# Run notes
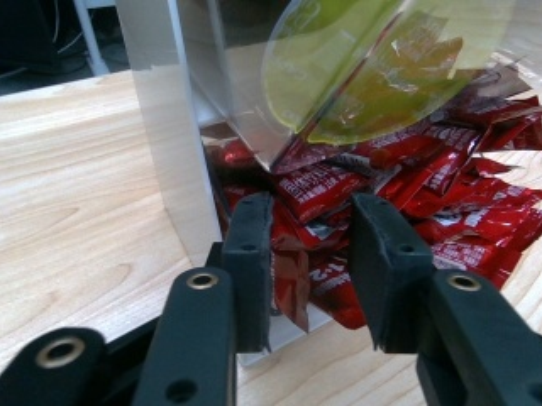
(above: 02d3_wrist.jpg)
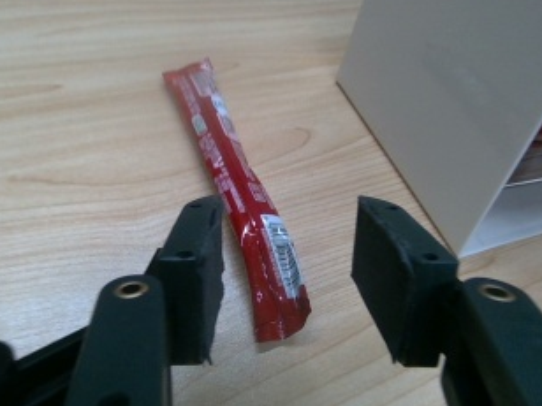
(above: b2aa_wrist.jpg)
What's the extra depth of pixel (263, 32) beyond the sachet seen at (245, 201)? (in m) 0.099 m
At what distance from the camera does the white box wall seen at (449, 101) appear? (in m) 0.158 m
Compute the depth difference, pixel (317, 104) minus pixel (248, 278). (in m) 0.071 m
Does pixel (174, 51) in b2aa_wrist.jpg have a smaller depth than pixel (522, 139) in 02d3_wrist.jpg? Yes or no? no
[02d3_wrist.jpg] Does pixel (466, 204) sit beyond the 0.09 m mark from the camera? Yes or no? yes
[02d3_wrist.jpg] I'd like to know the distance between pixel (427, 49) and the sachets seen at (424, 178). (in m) 0.045 m
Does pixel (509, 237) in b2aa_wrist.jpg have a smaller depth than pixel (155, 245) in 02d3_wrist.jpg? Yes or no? yes
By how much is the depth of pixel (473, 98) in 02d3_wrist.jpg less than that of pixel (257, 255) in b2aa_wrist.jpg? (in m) 0.027 m
